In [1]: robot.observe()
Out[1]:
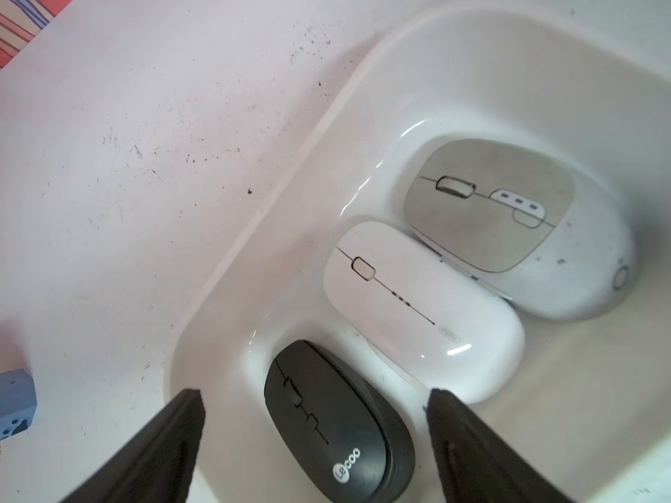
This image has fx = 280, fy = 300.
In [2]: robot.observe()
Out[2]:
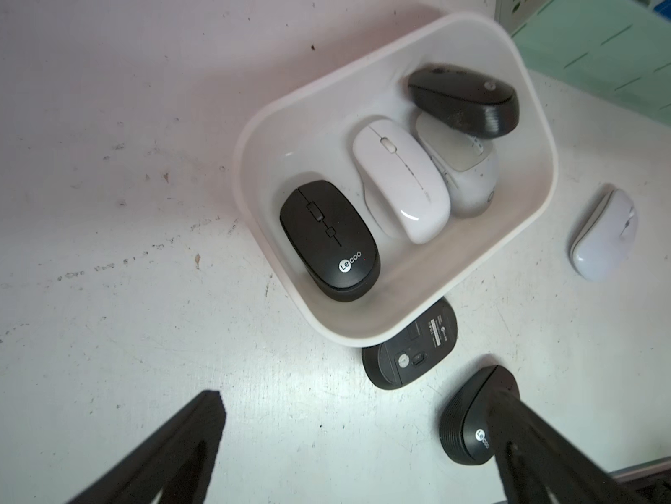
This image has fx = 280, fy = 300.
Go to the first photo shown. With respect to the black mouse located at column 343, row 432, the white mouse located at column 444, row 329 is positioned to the right in the frame.
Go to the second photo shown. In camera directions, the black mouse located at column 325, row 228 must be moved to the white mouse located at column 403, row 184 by 6.3 centimetres to the right, 3.5 centimetres up and 1.5 centimetres forward.
